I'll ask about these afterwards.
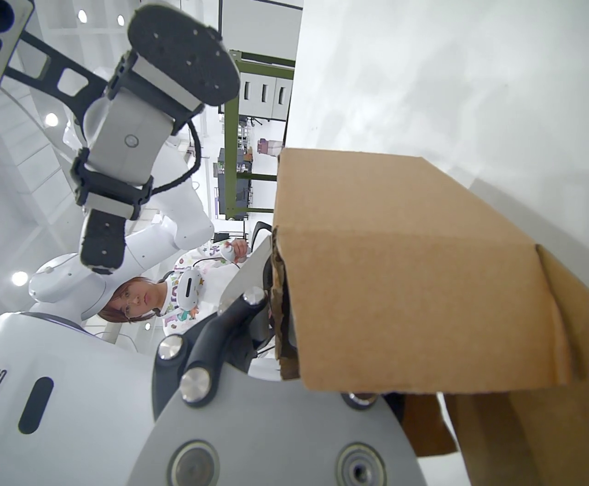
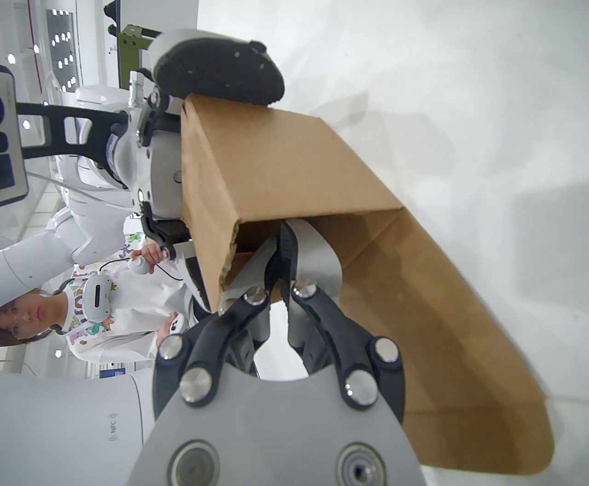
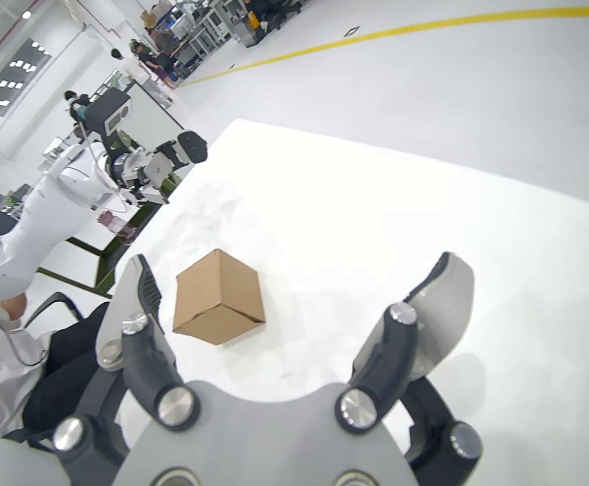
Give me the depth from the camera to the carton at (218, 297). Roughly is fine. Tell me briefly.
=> The camera is 27 cm from the carton at (218, 297).
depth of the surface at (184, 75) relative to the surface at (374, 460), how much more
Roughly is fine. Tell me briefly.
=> About 369 cm.
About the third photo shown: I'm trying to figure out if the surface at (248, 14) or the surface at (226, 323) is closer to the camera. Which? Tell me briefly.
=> The surface at (226, 323) is in front.
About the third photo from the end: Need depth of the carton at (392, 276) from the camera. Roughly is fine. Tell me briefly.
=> It's roughly 6 cm from the lens.
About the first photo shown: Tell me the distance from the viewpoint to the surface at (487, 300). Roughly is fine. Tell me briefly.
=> It's roughly 5 cm from the lens.
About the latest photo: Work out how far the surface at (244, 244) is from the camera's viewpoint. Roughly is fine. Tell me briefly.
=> Approximately 41 cm.
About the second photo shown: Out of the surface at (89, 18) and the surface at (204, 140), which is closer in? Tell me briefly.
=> The nearer one is the surface at (204, 140).
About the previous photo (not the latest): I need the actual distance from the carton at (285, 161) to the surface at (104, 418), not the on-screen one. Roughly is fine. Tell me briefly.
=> It's about 47 cm.
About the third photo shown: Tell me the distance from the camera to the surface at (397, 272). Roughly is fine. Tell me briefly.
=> Its depth is about 25 cm.
